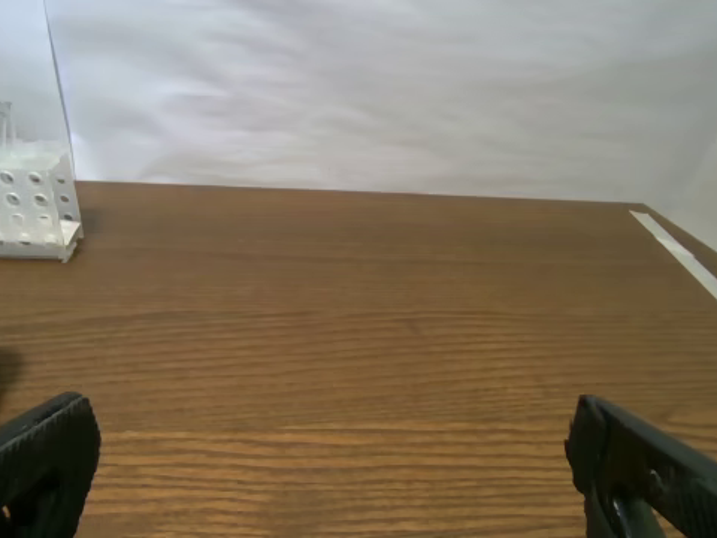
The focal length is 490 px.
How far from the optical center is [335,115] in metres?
0.588

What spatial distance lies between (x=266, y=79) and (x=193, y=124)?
0.101m

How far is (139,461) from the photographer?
27.3cm

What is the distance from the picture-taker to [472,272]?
50.8 centimetres

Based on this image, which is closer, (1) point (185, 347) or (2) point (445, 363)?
(1) point (185, 347)

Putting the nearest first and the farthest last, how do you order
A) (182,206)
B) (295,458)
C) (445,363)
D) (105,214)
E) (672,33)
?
(295,458)
(445,363)
(105,214)
(182,206)
(672,33)

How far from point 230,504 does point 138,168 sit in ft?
1.486

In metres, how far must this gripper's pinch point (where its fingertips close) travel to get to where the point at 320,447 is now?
0.217

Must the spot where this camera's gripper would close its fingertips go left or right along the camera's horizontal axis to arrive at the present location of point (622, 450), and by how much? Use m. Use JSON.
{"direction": "right", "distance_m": 0.049}

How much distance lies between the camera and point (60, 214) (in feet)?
1.384

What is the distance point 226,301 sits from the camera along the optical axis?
0.414 metres

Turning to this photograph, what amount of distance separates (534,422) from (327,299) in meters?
0.192

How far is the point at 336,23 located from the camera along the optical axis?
53.3 cm

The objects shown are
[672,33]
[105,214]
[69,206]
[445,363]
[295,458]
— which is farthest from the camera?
[672,33]

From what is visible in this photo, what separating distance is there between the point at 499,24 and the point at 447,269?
29.0cm

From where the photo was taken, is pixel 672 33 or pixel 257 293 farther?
pixel 672 33

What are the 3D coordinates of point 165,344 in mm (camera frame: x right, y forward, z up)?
(-145, 358, -56)

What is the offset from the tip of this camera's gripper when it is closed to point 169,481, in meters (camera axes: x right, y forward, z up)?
(-0.100, 0.166, -0.087)

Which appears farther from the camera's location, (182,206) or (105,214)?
(182,206)

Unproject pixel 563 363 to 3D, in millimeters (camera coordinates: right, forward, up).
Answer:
(165, 403, -77)

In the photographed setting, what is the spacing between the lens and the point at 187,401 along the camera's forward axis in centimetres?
31.5

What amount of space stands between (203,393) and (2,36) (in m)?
0.454

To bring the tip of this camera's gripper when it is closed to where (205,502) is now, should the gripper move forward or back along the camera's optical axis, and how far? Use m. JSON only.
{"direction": "forward", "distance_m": 0.159}

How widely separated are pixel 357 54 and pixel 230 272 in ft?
0.954

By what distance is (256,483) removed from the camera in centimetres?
27.2

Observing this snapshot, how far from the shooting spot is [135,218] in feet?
1.684

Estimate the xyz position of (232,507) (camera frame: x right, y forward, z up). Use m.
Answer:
(-0.068, 0.258, -0.128)
